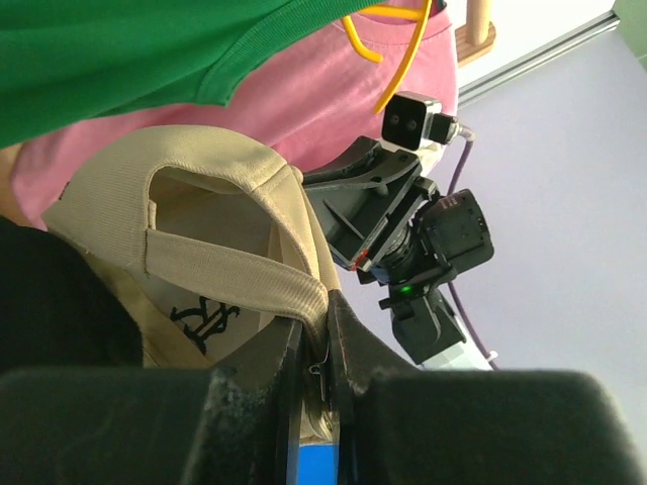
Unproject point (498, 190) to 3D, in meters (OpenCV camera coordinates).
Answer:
(0.382, -0.127, 0.864)

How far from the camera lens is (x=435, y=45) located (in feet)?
1.218

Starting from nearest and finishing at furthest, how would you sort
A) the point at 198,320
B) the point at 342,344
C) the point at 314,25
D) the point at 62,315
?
the point at 342,344 < the point at 62,315 < the point at 198,320 < the point at 314,25

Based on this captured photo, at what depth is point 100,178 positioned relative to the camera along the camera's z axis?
0.481ft

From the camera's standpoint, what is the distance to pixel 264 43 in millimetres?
272

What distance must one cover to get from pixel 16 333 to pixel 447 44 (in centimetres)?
39.7

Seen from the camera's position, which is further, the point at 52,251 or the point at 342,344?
the point at 52,251

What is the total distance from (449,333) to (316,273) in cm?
28.8

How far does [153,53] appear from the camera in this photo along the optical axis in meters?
0.267

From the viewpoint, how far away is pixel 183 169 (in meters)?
0.149

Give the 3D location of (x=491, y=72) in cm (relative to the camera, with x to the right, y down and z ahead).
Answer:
(37.8, -40.0, 88.7)

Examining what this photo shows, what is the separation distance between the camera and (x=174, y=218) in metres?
0.176

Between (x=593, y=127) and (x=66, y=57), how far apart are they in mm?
944

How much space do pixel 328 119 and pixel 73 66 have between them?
221mm

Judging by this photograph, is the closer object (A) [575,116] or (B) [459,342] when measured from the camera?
(B) [459,342]

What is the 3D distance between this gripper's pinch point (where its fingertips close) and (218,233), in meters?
0.057

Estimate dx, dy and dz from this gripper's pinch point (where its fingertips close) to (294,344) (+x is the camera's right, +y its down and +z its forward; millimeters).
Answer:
(-4, 4, -57)

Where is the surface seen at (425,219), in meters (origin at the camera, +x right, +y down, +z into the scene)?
(0.092, -0.026, 0.365)

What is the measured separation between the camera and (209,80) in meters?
0.294

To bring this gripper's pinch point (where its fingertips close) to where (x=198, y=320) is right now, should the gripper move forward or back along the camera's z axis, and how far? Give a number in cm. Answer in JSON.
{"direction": "forward", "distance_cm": 3.1}

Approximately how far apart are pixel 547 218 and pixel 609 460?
0.920 meters

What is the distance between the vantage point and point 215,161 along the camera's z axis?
6.07 inches

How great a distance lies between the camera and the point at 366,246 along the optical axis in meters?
0.298

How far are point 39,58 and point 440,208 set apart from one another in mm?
330

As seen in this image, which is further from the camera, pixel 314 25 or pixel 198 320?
pixel 314 25

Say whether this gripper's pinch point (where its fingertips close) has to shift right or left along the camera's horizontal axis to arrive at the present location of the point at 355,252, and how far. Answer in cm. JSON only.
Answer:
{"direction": "right", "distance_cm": 2.5}

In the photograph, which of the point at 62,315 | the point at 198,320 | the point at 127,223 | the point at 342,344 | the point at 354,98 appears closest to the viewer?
the point at 342,344
